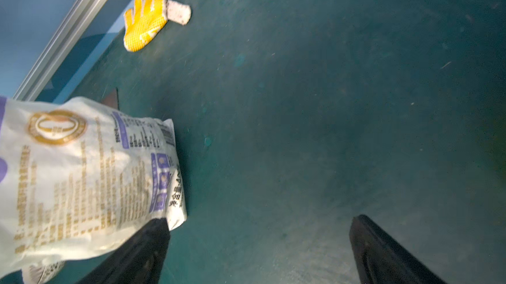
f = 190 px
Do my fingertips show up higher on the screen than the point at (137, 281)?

Yes.

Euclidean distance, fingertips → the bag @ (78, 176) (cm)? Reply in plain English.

18.8 cm from the fingertips.

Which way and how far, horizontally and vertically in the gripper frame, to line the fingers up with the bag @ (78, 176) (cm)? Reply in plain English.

Move the gripper 16.6 cm to the left and 3.6 cm down.

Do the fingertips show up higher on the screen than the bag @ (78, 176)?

No.

